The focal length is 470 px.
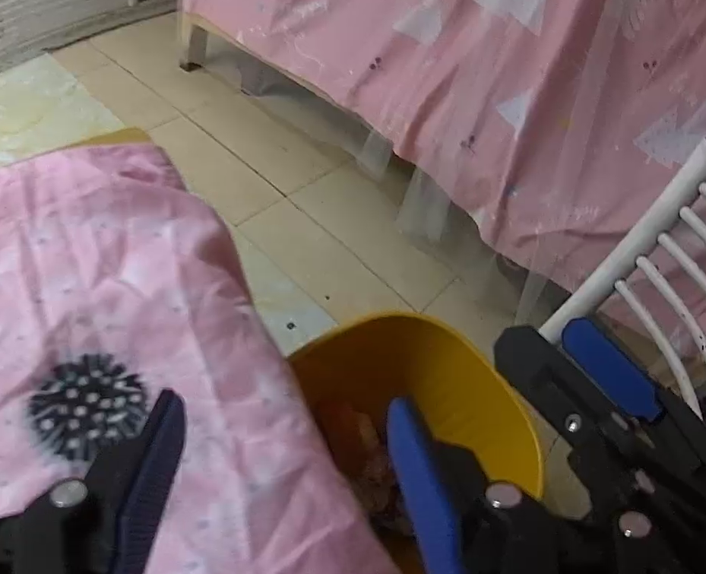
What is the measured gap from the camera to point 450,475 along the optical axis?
8.8 centimetres

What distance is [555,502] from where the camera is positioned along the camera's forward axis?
96.3 cm

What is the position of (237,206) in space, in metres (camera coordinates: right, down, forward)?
(-0.314, -0.223, 1.252)

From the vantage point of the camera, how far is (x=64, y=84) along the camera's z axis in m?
1.39

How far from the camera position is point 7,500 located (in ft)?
0.43

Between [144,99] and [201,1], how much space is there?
40.3 cm

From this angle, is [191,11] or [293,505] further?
[191,11]

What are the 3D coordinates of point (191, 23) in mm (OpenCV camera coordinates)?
(-546, -953, 1424)

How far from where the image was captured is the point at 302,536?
0.526 ft

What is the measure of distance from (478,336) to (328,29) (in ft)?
3.00

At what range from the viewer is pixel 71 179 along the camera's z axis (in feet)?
0.71

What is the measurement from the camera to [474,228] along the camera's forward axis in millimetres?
1215

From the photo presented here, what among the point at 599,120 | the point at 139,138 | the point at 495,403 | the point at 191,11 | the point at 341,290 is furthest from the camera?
the point at 191,11

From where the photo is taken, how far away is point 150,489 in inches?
3.13

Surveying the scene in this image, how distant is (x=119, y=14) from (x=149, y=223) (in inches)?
81.58

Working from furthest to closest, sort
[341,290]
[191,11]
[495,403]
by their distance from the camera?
[191,11] > [341,290] > [495,403]

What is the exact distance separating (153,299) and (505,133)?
0.99m

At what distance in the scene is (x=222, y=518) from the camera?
0.15 m

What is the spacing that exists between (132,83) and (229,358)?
1669 mm

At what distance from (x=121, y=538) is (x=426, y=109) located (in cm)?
115.2

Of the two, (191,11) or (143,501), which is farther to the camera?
(191,11)

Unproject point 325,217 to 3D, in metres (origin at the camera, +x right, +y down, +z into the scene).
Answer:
(-0.075, -0.194, 1.308)

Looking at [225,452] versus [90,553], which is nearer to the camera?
[90,553]
